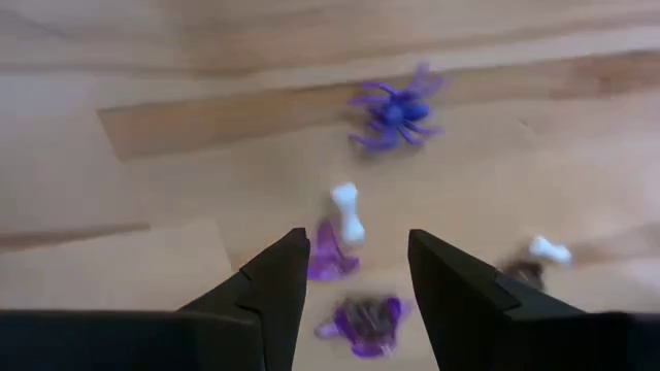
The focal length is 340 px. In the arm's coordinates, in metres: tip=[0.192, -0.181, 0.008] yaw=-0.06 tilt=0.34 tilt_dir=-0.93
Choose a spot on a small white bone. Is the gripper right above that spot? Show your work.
Small white bone: pixel (347, 210)
Spot straight below the gripper: (348, 211)
Offset right in the image ~ 0.000 m
Offset up in the image ~ 0.001 m
Image right, in the arm's axes = (cos(yaw), sin(yaw)) = (cos(-0.06), sin(-0.06)) = (0.998, -0.060)
Image up, in the arm's axes = (-sin(yaw), cos(yaw)) = (0.060, 0.998)
Move = offset right * image right + offset up * image up = 0.000 * (0.998, -0.060) + 0.001 * (0.060, 0.998) = (0.000, 0.001) m
Target = tip + move = (0.192, -0.181) + (0.000, 0.001) = (0.192, -0.180) m
Distance to move = sqrt(0.000**2 + 0.001**2) = 0.001 m
Lined up (within 0.02 m)? 0.001 < 0.02, so yes
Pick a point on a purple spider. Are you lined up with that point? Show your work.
Purple spider: pixel (395, 109)
Spot straight below the gripper: (348, 211)
Offset right in the image ~ 0.015 m
Offset up in the image ~ 0.038 m
Image right, in the arm's axes = (cos(yaw), sin(yaw)) = (cos(-0.06), sin(-0.06)) = (0.998, -0.060)
Image up, in the arm's axes = (-sin(yaw), cos(yaw)) = (0.060, 0.998)
Move = offset right * image right + offset up * image up = 0.015 * (0.998, -0.060) + 0.038 * (0.060, 0.998) = (0.017, 0.037) m
Target = tip + move = (0.192, -0.181) + (0.017, 0.037) = (0.209, -0.144) m
Distance to move = sqrt(0.017**2 + 0.037**2) = 0.041 m
Lined up (within 0.02 m)? 0.041 >= 0.02, so no
